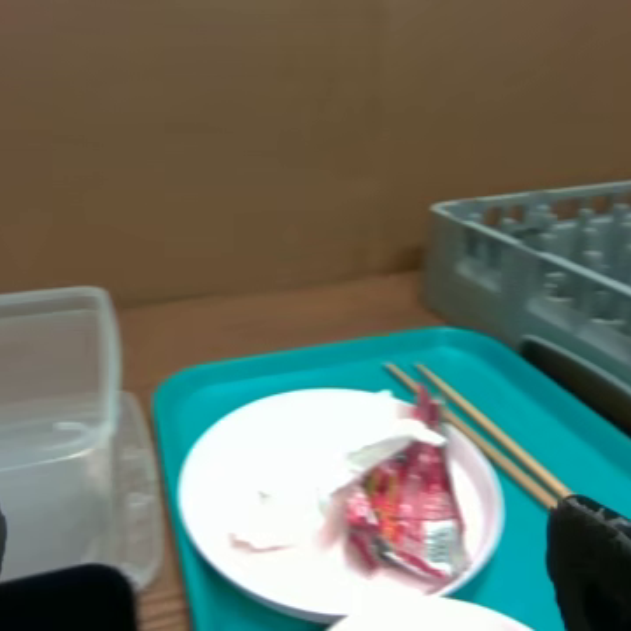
if the hand moves 6 inches straight ahead, does it still fall short of the plate at (286,430)
Yes.
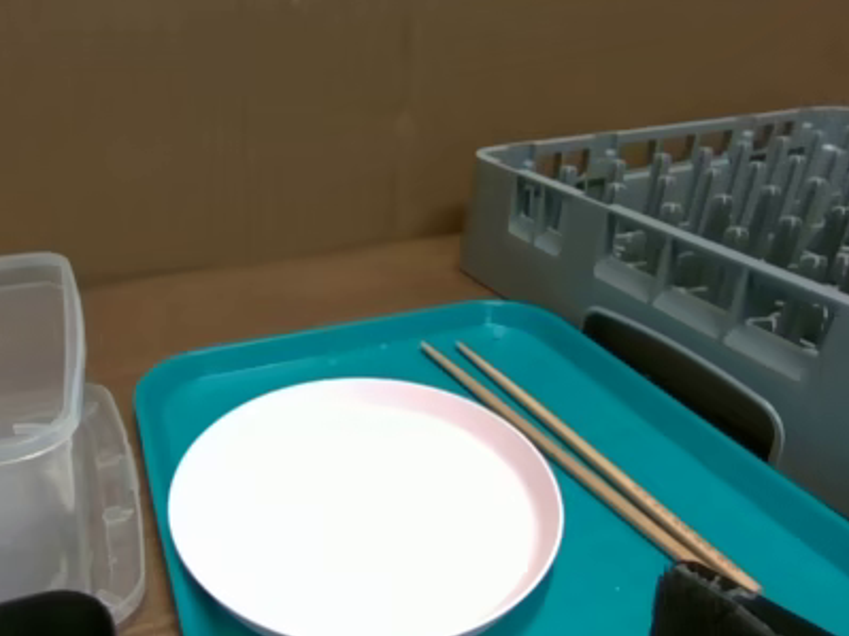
if the hand moves 7 inches straight ahead, does it still fall short of the thin wooden chopstick at (605,466)
Yes.
